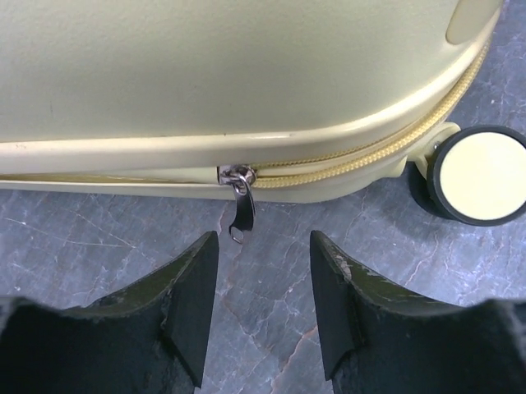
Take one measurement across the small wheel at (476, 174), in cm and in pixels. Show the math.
Actual size ≈ 5.3 cm
Opposite edges: (476, 126), (476, 225)
Size in the image = 225 - 126 = 99 px
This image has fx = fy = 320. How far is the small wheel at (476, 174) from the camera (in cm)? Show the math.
Distance = focal length × actual size / size in the image = 320 × 5.3 / 99 = 17.1 cm
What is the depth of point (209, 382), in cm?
21.2
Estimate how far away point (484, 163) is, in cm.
16.7
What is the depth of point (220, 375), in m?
0.212
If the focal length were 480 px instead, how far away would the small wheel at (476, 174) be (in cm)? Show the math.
Distance = focal length × actual size / size in the image = 480 × 5.3 / 99 = 25.7 cm
